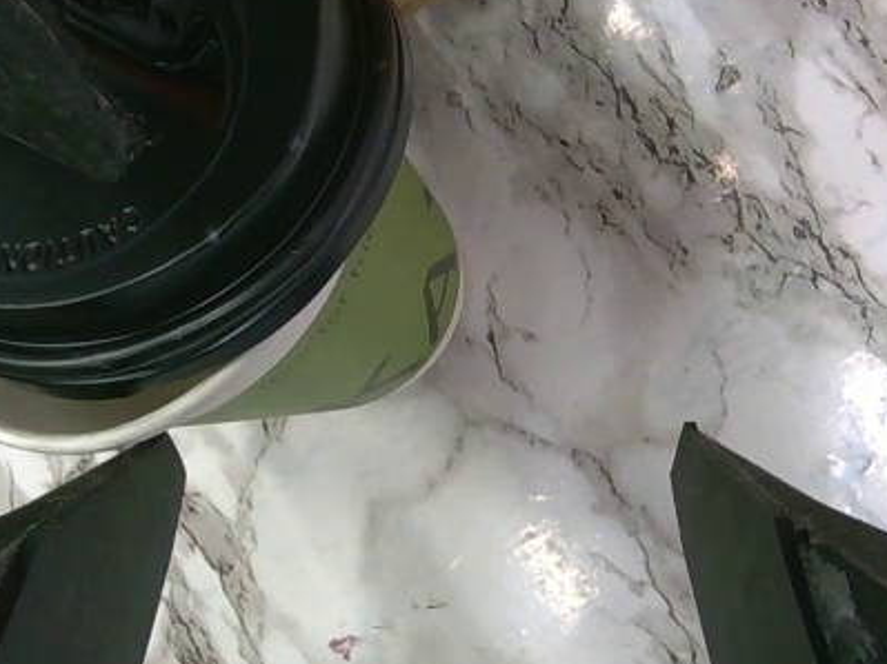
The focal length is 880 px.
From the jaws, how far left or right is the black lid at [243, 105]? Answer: Left by 2.2 cm
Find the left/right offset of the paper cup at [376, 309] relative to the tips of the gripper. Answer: Left by 0.9 cm
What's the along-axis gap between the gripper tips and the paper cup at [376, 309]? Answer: 3.0 cm
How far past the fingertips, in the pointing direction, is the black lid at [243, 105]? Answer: 1.7 cm
